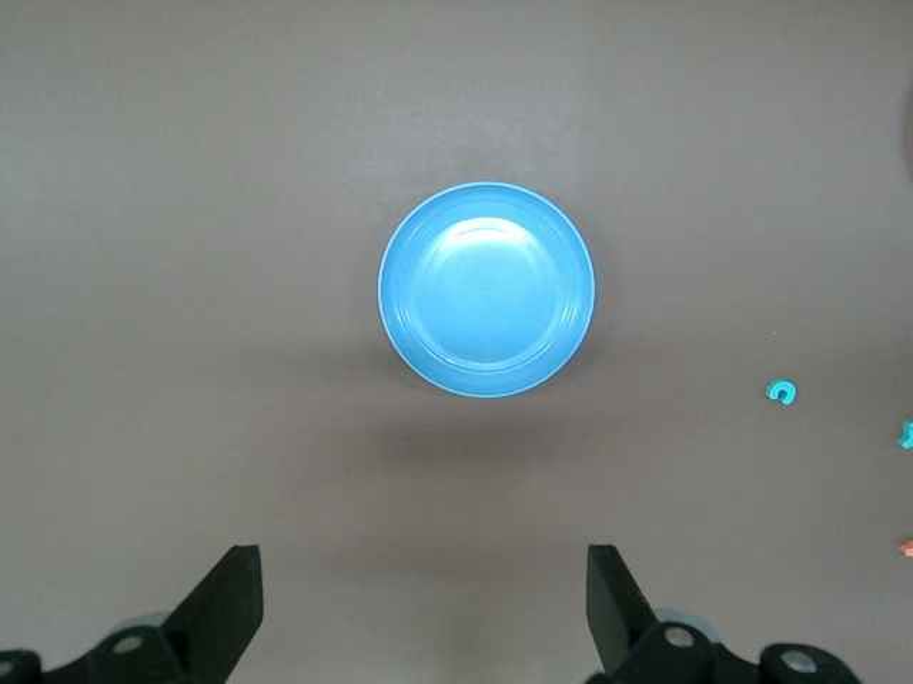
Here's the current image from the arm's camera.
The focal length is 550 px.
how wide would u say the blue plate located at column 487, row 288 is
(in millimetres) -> Looks like 197 millimetres.
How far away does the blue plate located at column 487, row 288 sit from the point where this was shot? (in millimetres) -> Approximately 525 millimetres.
